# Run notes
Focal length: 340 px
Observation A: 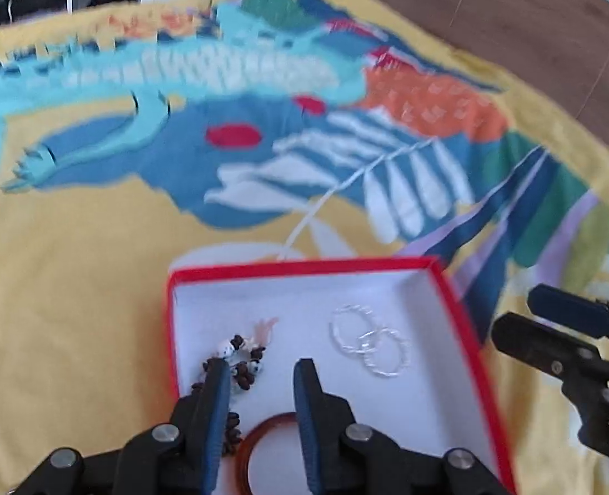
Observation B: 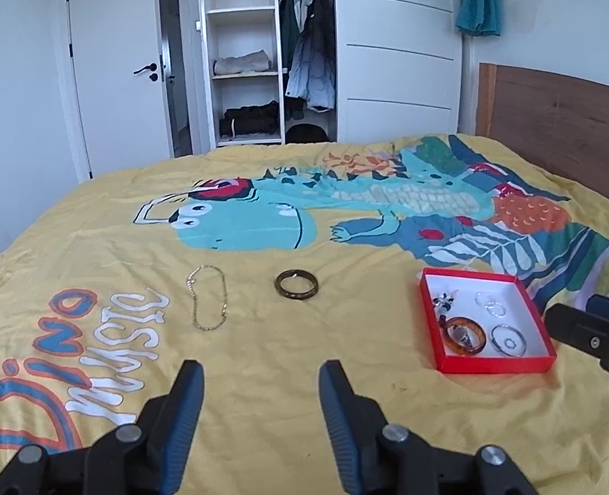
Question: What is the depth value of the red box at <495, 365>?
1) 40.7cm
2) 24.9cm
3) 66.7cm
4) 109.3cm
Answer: 1

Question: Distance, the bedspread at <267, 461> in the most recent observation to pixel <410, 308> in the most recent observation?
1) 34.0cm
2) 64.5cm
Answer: 1

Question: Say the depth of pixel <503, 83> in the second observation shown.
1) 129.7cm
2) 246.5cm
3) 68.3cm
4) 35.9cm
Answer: 1

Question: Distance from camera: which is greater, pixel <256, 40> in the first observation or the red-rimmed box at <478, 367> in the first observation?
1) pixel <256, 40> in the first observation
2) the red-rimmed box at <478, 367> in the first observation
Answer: 1

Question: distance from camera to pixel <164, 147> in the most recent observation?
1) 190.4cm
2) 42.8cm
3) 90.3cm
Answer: 1

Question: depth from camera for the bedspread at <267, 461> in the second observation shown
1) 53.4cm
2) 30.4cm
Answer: 2

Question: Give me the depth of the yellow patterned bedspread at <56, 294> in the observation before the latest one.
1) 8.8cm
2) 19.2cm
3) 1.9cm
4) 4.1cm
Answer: 2

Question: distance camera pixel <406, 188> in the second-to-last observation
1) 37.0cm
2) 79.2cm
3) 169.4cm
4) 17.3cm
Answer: 1

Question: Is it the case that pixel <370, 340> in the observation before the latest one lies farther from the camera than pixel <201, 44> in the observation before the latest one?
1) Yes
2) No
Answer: 2

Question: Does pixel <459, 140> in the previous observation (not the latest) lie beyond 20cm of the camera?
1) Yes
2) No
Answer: 1

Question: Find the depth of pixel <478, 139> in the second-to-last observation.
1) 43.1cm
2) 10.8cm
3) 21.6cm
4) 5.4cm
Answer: 1

